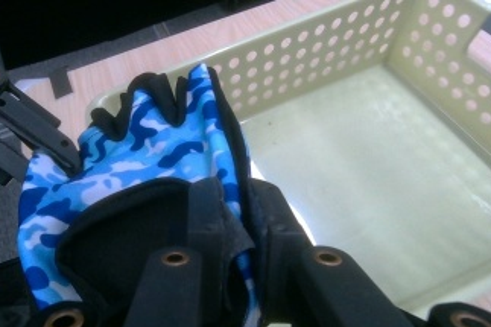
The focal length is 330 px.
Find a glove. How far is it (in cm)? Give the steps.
Position in the image: (172, 139)
Endpoints: (18, 236), (235, 123)
Span in the image = sqrt((235 - 18)**2 + (236 - 123)**2) = 245 px
Physical span ~ 7.1 cm
Depth = focal length * physical span / span in the image = 330 * 7.1 / 245 = 9.6 cm
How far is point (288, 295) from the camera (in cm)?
7.4
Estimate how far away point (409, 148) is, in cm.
27.4
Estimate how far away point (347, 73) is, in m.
0.317
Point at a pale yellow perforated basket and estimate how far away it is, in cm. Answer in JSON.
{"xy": [380, 119], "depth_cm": 29.2}
